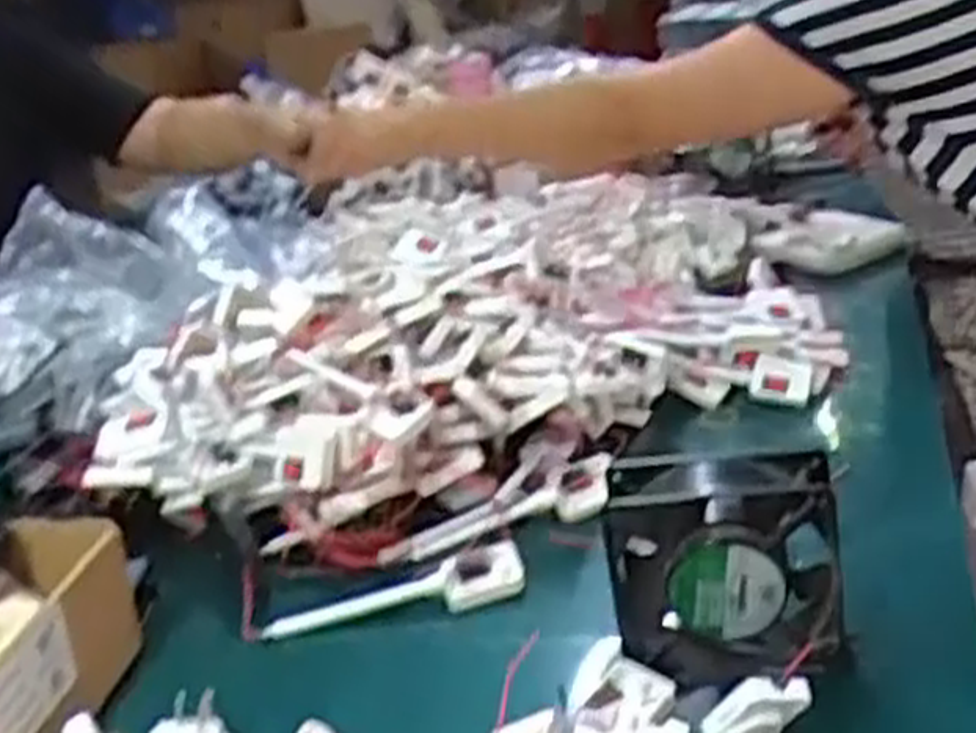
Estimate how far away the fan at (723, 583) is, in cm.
64.8
